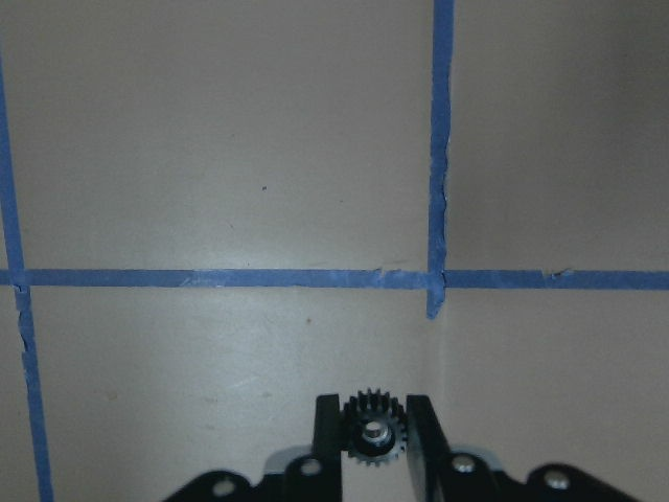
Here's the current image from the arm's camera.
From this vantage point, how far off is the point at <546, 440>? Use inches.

10.8 inches

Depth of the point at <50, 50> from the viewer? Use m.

0.263 metres

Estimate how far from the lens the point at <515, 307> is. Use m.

0.263 metres

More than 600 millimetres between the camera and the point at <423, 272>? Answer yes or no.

no

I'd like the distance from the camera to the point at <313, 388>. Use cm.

28.1 centimetres

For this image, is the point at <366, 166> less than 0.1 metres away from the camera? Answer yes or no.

no

